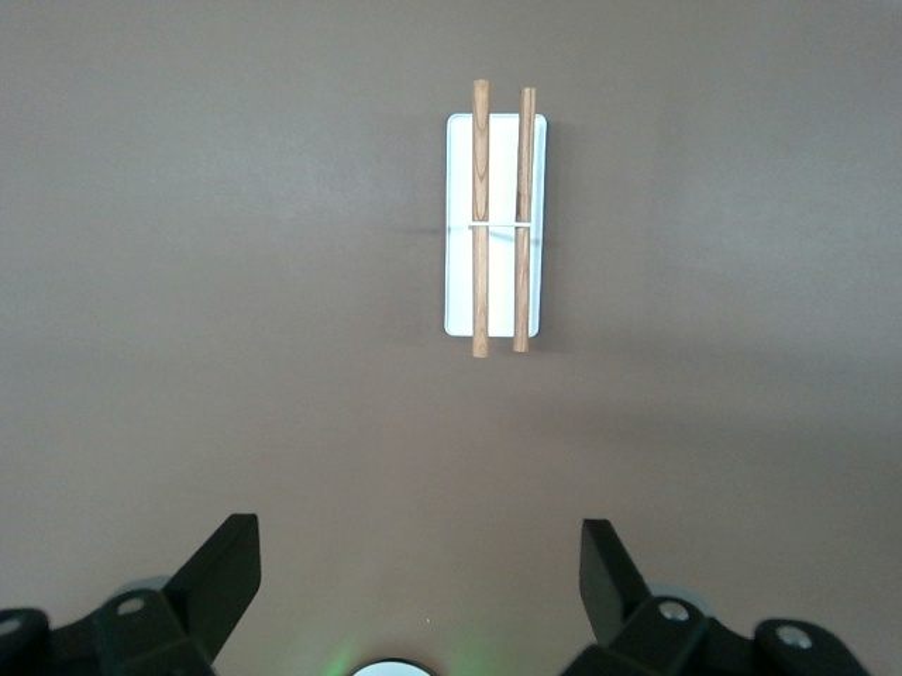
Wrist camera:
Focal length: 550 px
Should you shift left or right to be lined up with the rack at 503,282? For the rack at 503,282, it's right.
How far past the fingertips, in the pointing direction, is the rack at 503,282? About 434 millimeters, forward only.
